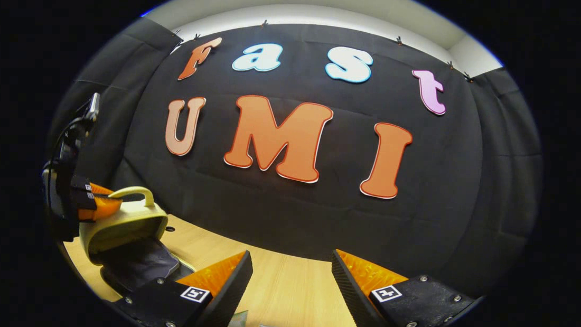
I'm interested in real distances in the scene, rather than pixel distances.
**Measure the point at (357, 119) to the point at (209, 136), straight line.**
545 mm

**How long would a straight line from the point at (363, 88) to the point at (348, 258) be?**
606 mm

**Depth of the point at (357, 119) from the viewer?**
523 mm

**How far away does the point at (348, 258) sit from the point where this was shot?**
115 mm

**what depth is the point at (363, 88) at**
518 mm

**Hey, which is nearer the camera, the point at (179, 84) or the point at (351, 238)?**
The point at (351, 238)

